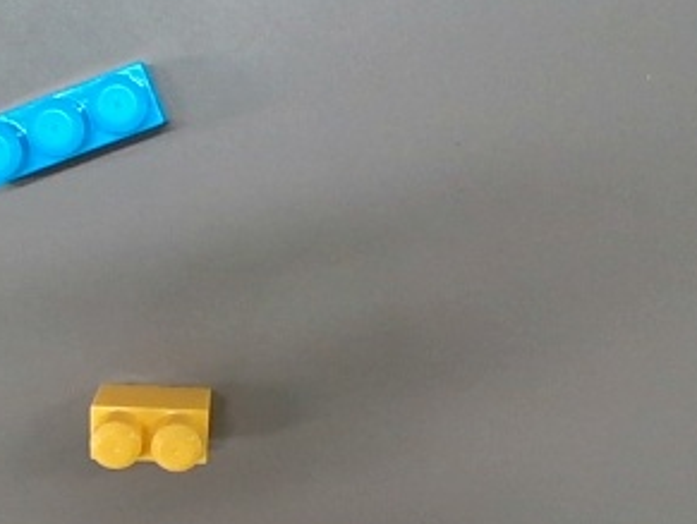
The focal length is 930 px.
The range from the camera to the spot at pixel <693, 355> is 55.2 cm.
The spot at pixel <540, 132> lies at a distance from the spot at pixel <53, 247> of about 26.9 cm.
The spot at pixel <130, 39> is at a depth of 47.7 cm.
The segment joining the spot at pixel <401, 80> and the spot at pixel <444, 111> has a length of 2.9 cm.
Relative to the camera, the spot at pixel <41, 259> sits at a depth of 49.3 cm.
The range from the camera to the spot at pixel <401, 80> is 49.9 cm.
